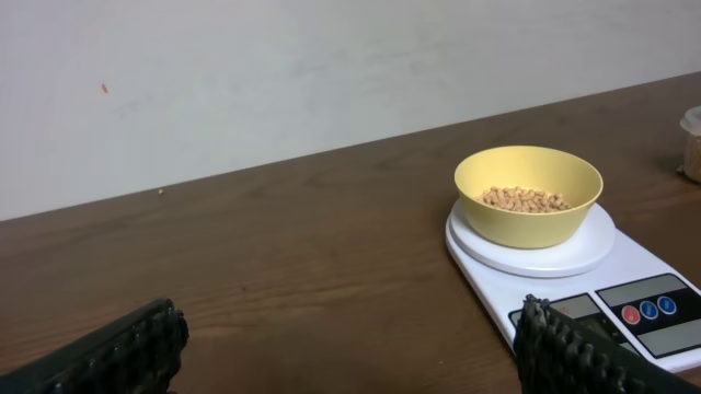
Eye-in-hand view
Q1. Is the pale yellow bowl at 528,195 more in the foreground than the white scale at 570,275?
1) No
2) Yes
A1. 1) No

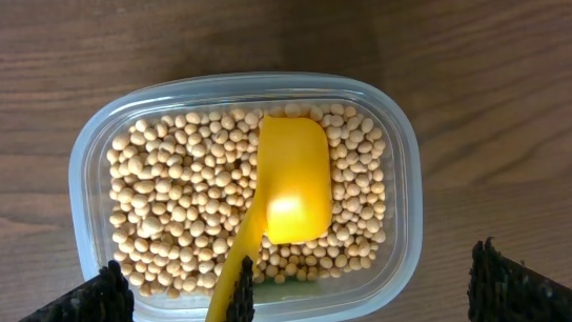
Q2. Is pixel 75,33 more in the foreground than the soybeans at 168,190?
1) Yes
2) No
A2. 2) No

